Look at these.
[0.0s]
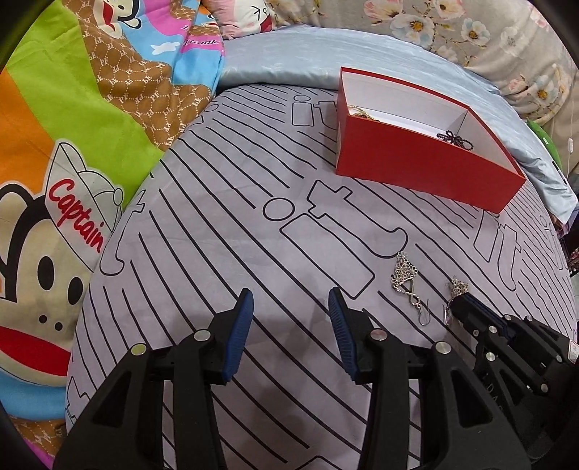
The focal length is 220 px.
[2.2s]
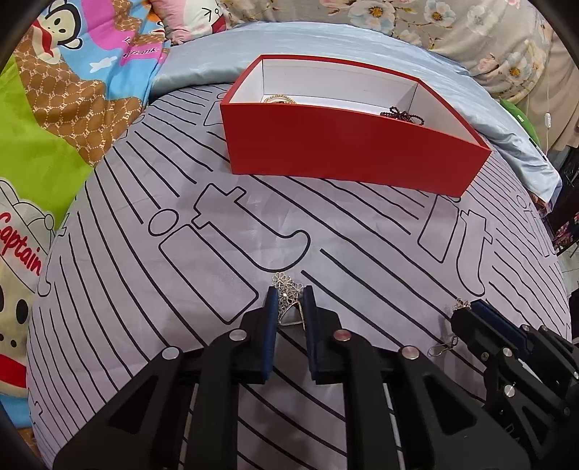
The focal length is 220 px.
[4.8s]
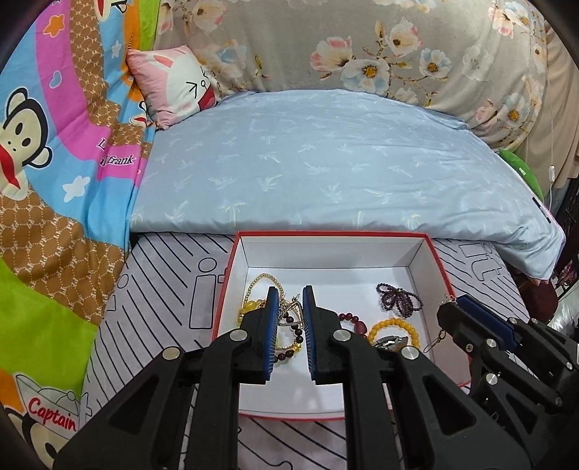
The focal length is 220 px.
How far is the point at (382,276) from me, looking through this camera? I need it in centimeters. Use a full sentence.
Relative to the camera, the point at (382,276) sits at a depth of 27.0 cm.
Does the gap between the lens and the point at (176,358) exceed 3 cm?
Yes
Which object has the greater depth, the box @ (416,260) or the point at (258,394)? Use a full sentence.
In this photo, of the box @ (416,260) and the point at (258,394), the more distant one is the box @ (416,260).
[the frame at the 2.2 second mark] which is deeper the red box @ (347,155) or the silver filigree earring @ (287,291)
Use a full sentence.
Of the red box @ (347,155) and the silver filigree earring @ (287,291), the one with the larger depth is the red box.
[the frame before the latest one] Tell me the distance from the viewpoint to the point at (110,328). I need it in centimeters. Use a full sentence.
The point at (110,328) sits 10.4 cm from the camera.
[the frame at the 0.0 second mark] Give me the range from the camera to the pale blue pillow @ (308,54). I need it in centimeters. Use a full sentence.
The distance from the camera to the pale blue pillow @ (308,54) is 37.4 cm.
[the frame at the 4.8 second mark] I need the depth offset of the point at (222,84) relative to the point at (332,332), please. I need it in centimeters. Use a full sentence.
Along the viewing axis, the point at (222,84) lies beyond the point at (332,332) by 72.1 cm.
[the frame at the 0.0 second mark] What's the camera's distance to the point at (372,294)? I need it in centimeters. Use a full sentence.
The point at (372,294) lies at roughly 14.5 cm from the camera.
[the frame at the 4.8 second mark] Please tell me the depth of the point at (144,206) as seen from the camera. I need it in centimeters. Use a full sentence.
The point at (144,206) has a depth from the camera of 31.7 cm.
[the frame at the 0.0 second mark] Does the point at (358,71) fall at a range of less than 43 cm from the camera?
Yes
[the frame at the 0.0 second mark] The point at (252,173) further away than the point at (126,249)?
Yes
